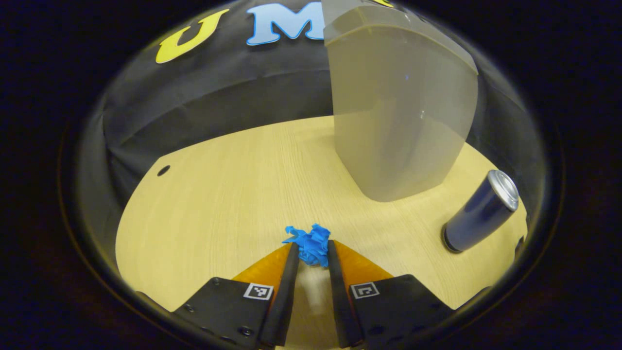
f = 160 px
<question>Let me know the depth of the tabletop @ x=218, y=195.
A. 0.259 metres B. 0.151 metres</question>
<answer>A.</answer>
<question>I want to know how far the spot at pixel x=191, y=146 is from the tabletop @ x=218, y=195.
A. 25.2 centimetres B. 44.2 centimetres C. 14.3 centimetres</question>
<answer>B.</answer>
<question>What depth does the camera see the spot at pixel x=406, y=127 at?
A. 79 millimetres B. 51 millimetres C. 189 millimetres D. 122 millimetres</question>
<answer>D.</answer>
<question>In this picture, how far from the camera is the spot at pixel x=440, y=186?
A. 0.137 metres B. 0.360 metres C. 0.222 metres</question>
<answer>C.</answer>
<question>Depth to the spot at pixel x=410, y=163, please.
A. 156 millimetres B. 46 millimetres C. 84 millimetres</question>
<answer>A.</answer>
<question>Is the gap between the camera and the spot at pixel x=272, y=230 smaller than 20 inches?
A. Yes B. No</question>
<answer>A.</answer>
